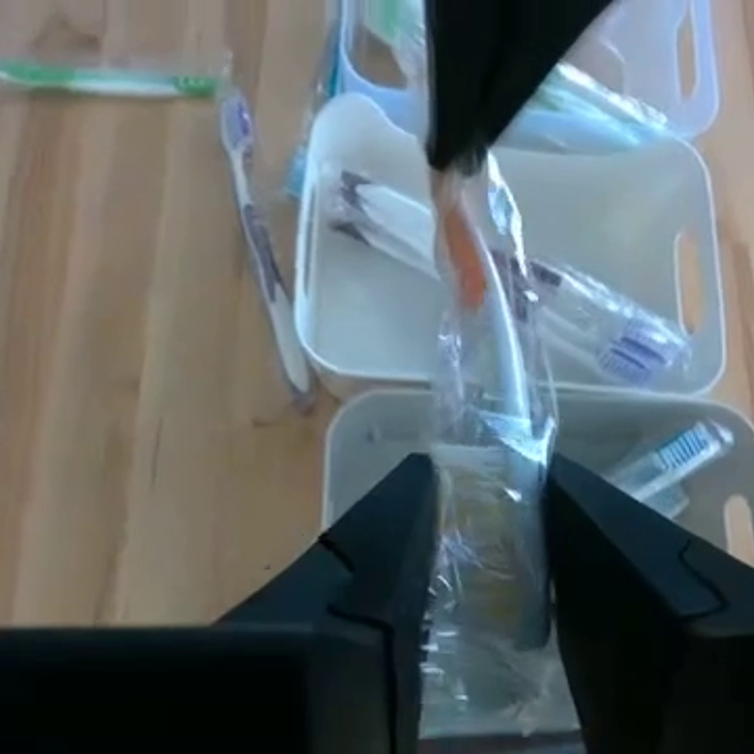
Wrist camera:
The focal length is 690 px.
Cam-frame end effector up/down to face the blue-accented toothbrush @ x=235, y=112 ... up
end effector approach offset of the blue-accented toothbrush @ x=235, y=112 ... 32.3 centimeters
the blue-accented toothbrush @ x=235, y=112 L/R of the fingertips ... left
